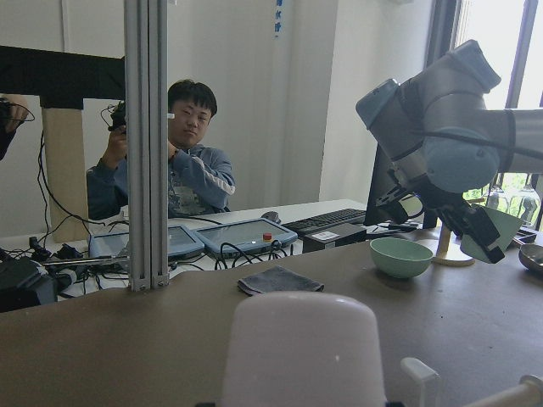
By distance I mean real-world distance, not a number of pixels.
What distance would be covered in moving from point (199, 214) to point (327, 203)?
0.630 metres

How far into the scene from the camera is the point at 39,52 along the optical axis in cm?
104.7

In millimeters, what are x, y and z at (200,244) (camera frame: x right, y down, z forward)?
(-209, 114, 1159)

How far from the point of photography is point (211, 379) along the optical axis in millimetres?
506

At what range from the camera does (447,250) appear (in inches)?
39.48

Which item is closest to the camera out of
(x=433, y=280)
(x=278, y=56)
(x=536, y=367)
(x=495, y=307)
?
(x=536, y=367)

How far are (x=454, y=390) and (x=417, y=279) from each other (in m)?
0.354

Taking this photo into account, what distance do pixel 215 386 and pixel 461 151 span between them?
437 mm

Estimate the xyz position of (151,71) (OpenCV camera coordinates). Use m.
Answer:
(-0.195, -0.218, 0.640)

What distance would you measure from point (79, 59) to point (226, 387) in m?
1.208

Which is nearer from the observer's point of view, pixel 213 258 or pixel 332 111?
pixel 213 258

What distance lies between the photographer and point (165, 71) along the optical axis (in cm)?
65.1

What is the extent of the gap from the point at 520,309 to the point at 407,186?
0.345 metres

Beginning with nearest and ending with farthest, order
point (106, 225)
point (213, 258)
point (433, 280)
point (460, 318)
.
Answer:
point (460, 318) → point (433, 280) → point (213, 258) → point (106, 225)

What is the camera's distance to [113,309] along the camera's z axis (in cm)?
65.1

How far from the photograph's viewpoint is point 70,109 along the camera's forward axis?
44.70 inches

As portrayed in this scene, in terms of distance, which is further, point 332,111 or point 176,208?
point 332,111

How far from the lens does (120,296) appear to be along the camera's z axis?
2.270ft

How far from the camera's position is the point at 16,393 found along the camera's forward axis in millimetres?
458

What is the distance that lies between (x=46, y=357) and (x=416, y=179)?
1.978 feet

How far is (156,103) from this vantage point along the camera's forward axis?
0.655 metres

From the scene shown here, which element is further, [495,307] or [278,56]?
[278,56]

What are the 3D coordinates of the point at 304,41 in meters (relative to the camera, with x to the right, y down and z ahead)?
(0.210, -1.072, 2.566)
